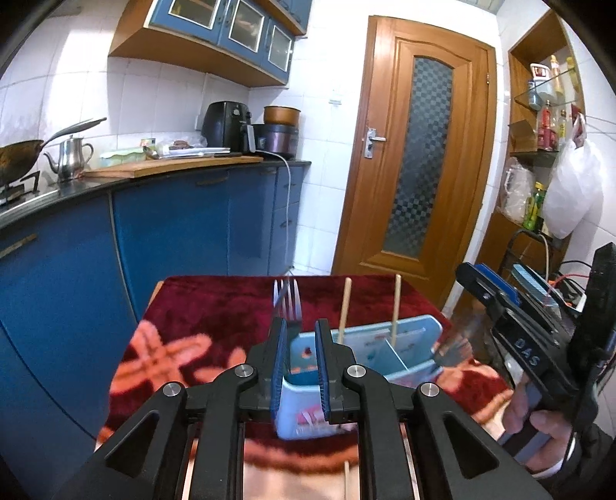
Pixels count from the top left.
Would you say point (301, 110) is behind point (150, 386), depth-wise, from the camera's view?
yes
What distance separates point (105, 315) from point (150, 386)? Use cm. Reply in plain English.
Around 40.1 cm, point to point.
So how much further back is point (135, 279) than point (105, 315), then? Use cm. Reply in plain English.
I'd say 8.5 cm.
